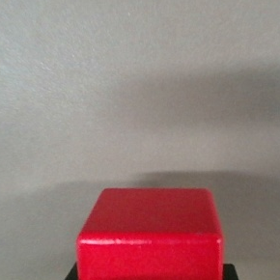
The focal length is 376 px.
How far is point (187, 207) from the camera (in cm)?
15.7
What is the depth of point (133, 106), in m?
0.209
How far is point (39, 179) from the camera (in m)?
0.217
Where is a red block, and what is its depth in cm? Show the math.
Pixel: (150, 249)
Edges: (77, 271), (222, 271)
Size in pixels = 222 - 77 = 145 px
Actual size ≈ 5.2 cm
Depth = focal length × actual size / size in pixels = 376 × 5.2 / 145 = 13.5 cm
